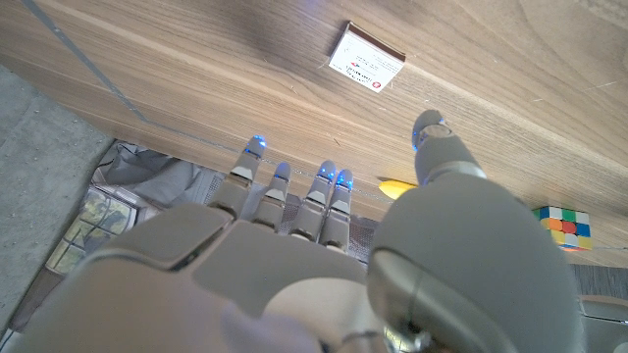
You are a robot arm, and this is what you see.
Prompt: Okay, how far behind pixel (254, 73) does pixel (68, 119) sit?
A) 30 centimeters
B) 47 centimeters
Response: A

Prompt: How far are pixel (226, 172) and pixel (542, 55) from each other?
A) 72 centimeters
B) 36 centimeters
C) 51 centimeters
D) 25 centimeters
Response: A

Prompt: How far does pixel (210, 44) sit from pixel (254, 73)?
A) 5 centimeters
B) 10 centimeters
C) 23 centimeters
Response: A

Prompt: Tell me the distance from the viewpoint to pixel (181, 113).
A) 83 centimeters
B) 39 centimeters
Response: B

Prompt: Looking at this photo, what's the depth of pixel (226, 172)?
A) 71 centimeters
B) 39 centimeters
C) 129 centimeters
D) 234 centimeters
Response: A

